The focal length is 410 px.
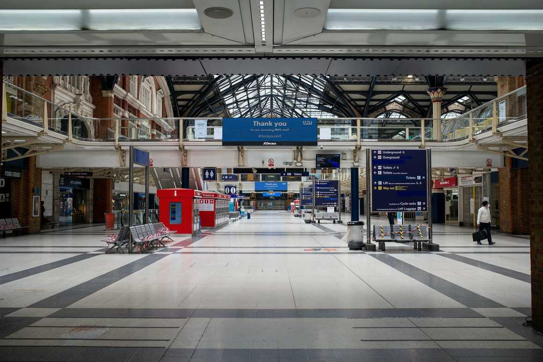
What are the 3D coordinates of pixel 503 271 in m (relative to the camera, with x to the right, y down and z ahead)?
(5.24, 2.05, 9.19)

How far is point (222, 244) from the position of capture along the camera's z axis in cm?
1535

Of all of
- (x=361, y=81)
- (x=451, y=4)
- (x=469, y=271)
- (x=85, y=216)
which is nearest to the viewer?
(x=451, y=4)

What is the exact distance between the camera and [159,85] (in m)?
45.0

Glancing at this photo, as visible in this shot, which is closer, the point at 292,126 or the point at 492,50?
the point at 492,50

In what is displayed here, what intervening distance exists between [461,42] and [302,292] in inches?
182

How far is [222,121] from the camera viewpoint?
62.2 ft

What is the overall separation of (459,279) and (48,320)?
7376 millimetres

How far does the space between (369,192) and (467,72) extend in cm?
768

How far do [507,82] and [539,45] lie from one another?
17.7 metres

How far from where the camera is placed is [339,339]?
471 centimetres

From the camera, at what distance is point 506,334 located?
193 inches

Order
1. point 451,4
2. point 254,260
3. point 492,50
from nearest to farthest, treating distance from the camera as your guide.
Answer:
point 451,4 → point 492,50 → point 254,260

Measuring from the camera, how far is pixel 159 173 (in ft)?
95.7

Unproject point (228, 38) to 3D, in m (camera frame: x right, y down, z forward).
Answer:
(-0.48, -1.61, 4.59)

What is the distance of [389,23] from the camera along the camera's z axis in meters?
4.39

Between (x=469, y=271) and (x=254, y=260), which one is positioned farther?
(x=254, y=260)

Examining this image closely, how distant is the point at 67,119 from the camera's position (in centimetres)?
1723

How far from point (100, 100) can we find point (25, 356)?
27899 millimetres

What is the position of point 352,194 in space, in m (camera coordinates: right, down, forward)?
(5.05, 0.86, 25.48)

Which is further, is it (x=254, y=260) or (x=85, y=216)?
(x=85, y=216)

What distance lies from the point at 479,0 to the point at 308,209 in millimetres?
37086

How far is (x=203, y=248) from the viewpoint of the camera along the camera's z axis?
14219 millimetres
